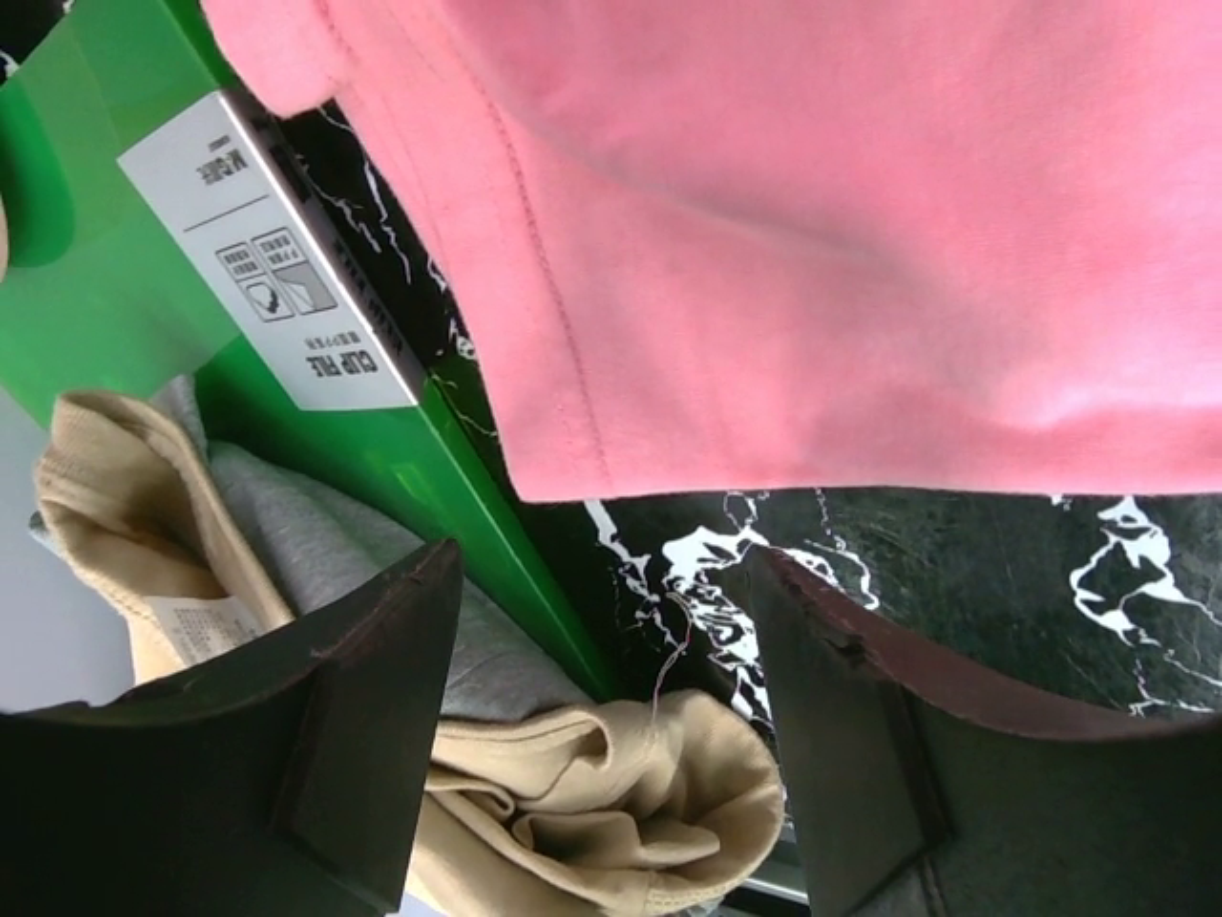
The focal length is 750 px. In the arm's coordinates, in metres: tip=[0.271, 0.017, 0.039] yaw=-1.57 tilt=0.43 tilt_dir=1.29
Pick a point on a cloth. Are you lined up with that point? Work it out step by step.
Cloth: pixel (833, 243)
Spot straight below the gripper: (638, 504)
Offset right in the picture ≈ 0.027 m
Offset up in the picture ≈ 0.064 m
Picture right, in the arm's axes = (cos(yaw), sin(yaw)) = (cos(-1.57), sin(-1.57)) = (0.001, -1.000)
Picture up, in the arm's axes = (-sin(yaw), cos(yaw)) = (1.000, 0.001)
Move = offset right × picture right + offset up × picture up = 0.027 × (0.001, -1.000) + 0.064 × (1.000, 0.001) = (0.064, -0.027) m
Target = tip + move = (0.271, 0.017) + (0.064, -0.027) = (0.335, -0.010) m
Distance to move = √(0.064² + (-0.027)²) = 0.069 m
Lined up (within 0.02 m)? 0.069 ≥ 0.02, so no
